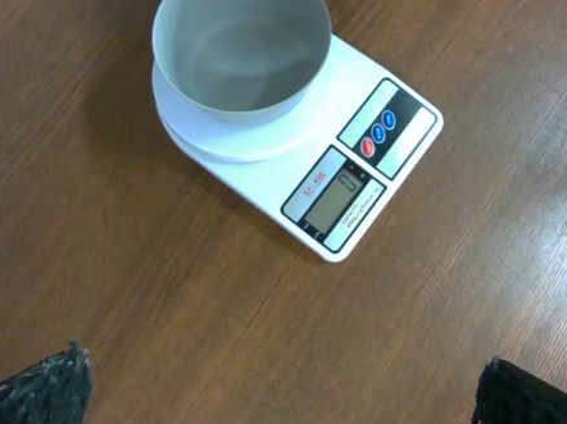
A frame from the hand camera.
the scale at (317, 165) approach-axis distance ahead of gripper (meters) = 0.24
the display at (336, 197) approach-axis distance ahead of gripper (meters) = 0.23
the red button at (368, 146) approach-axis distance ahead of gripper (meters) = 0.25
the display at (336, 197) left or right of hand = right
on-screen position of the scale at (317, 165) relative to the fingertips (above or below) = above
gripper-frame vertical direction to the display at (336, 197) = down
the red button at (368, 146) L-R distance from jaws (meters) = 0.06 right
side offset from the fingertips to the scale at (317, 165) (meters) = 0.02 right
